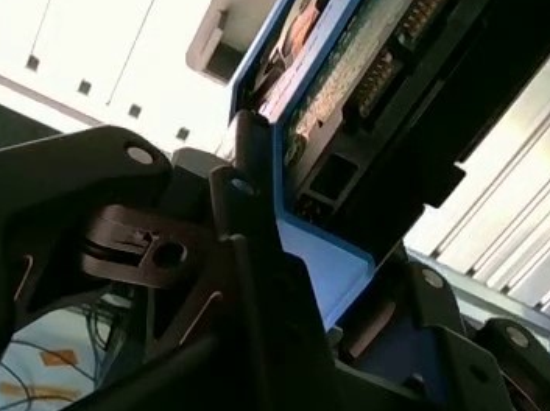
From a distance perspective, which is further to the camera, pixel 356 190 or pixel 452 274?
pixel 452 274

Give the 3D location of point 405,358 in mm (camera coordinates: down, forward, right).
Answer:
(27, 110, 23)

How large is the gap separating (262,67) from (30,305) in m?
0.137

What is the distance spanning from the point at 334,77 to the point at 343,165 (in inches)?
0.89

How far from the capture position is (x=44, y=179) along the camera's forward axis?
0.305 feet

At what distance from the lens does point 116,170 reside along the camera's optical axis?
0.335 ft

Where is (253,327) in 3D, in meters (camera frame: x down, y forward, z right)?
(0.017, 0.083, -0.003)

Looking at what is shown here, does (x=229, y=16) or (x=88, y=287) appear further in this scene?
(x=229, y=16)

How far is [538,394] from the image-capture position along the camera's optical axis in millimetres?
113

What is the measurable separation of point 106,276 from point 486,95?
0.077 meters

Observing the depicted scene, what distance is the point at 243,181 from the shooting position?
118 mm

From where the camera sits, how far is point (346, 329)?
13.4 centimetres

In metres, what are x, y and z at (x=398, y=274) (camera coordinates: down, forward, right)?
(0.015, 0.130, 0.026)

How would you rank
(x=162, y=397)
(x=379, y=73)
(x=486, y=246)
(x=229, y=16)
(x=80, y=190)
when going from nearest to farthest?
(x=162, y=397) < (x=80, y=190) < (x=379, y=73) < (x=229, y=16) < (x=486, y=246)

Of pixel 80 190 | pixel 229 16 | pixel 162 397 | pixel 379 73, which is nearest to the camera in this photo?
pixel 162 397

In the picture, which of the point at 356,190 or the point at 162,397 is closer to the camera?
the point at 162,397

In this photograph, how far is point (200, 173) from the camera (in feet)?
0.396

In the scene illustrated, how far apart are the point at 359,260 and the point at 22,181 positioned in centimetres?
6.8

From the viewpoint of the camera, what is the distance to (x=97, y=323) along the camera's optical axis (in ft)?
4.718

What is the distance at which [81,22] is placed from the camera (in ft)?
1.406

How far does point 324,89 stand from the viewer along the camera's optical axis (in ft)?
0.457

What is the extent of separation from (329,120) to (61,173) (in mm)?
56

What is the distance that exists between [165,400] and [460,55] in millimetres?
81
